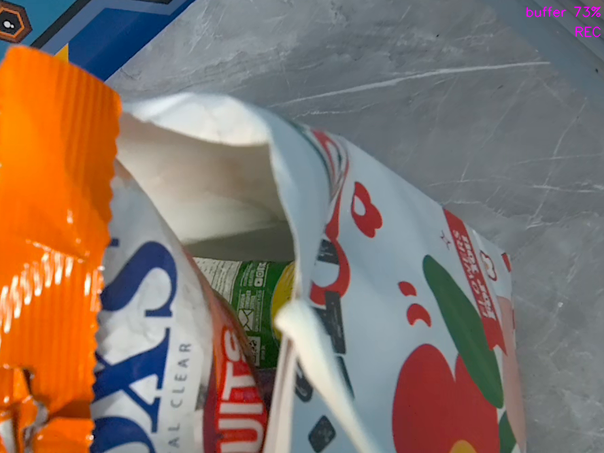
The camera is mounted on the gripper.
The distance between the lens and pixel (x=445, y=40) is forty-two centimetres.
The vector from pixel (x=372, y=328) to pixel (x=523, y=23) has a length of thirty-five centimetres.
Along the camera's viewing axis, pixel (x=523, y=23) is forty-one centimetres out.
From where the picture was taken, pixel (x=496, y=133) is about thirty-seven centimetres away.
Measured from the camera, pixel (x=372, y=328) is fourteen centimetres away.
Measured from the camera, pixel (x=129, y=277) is eight centimetres away.
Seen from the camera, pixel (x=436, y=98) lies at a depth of forty centimetres.
